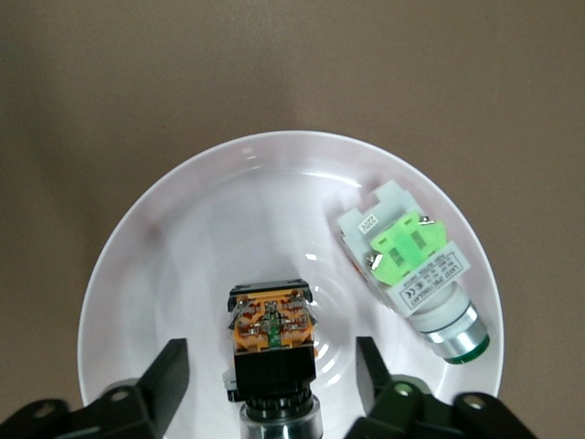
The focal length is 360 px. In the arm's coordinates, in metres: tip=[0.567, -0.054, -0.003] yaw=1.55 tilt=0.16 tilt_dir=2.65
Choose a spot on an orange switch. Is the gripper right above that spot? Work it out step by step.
Orange switch: pixel (271, 328)
Spot straight below the gripper: (271, 349)
Gap right in the picture ≈ 0.000 m
Gap up in the picture ≈ 0.016 m
Picture right, in the arm's axes = (cos(yaw), sin(yaw)) = (cos(1.55), sin(1.55)) = (0.021, 1.000)
Picture up, in the arm's axes = (-sin(yaw), cos(yaw)) = (-1.000, 0.021)
Move = gap right × picture right + gap up × picture up = 0.000 × (0.021, 1.000) + 0.016 × (-1.000, 0.021) = (-0.016, 0.000) m
New position = tip + move = (0.567, -0.054) + (-0.016, 0.000) = (0.551, -0.054) m
Distance to move = √((-0.016)² + 0.000²) = 0.016 m
Lined up (within 0.02 m)? 0.016 < 0.02, so yes
